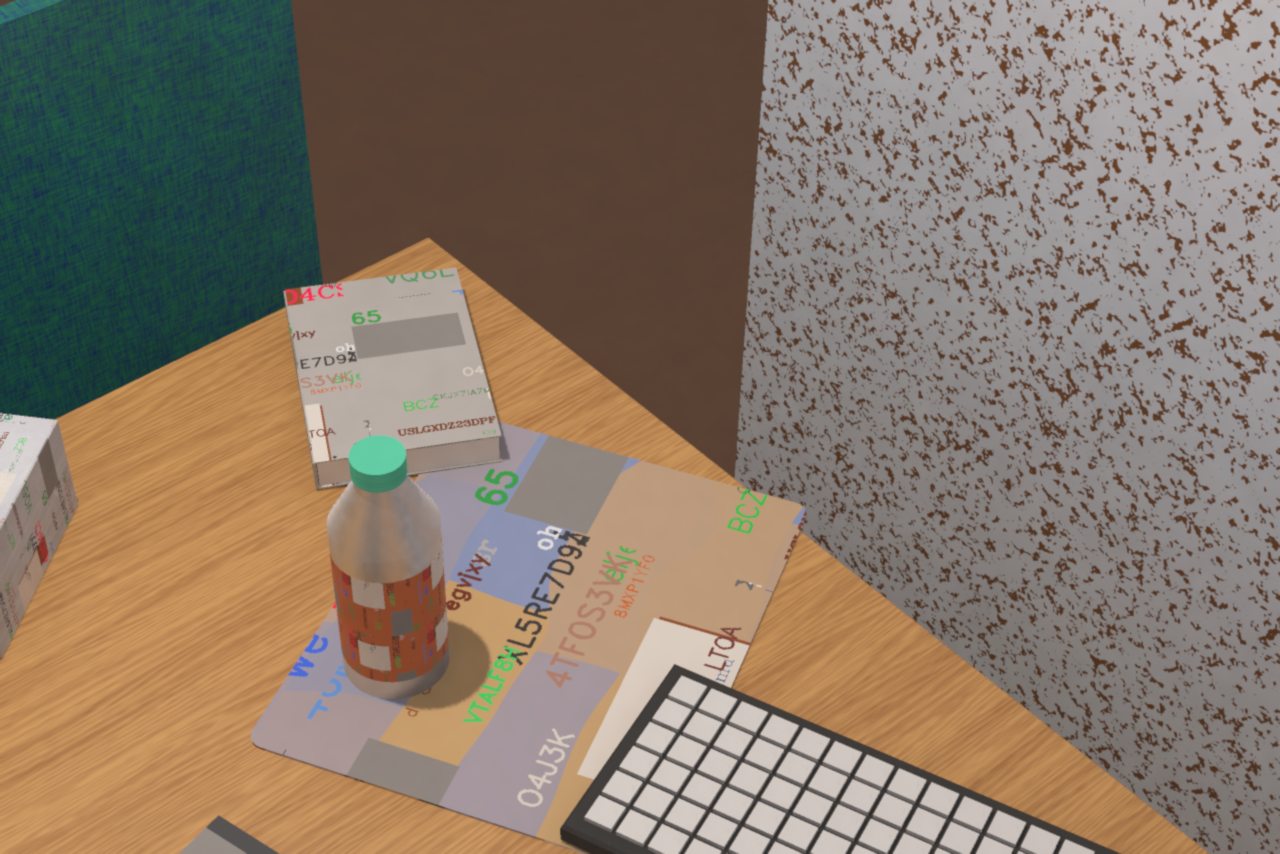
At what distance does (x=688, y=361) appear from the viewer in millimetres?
2496

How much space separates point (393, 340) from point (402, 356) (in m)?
0.018

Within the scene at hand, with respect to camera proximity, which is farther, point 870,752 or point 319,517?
point 319,517

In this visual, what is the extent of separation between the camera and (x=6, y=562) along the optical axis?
116.4 cm

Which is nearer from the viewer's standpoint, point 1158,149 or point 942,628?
point 1158,149

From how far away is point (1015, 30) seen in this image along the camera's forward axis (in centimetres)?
141.5

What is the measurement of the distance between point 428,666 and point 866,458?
71.6cm

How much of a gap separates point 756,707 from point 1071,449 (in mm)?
524

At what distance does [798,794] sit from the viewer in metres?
1.095

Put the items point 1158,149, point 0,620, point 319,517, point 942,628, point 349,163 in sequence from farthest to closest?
1. point 349,163
2. point 942,628
3. point 1158,149
4. point 319,517
5. point 0,620

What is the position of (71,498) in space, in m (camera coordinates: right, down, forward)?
(-0.349, 0.044, 1.252)

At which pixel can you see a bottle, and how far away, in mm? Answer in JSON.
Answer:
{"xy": [388, 575], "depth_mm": 1086}

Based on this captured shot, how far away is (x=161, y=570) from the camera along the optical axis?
122.7 cm

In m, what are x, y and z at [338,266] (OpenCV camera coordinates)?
(-0.387, -0.206, 2.619)

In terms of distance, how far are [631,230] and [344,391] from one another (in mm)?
1407

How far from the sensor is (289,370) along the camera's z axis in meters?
1.361

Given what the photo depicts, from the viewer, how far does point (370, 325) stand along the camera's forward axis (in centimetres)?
135.8

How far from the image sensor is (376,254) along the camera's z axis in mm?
2638
